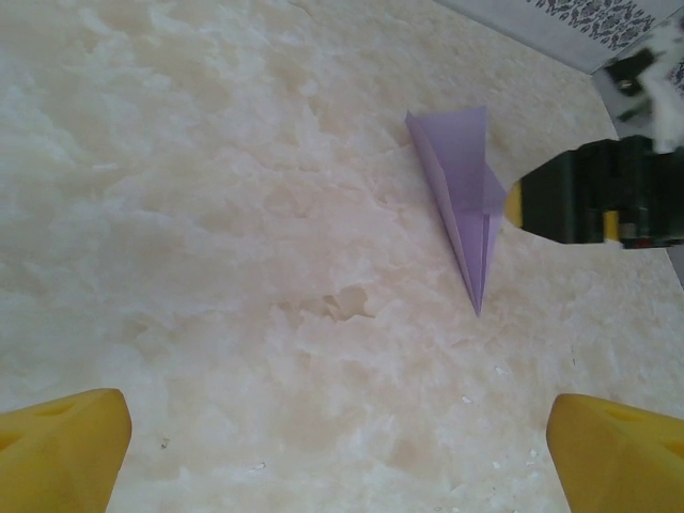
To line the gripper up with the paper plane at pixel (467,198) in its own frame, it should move 0.128 meters right and 0.055 meters down.
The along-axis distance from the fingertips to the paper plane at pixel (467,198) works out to 0.332 meters.
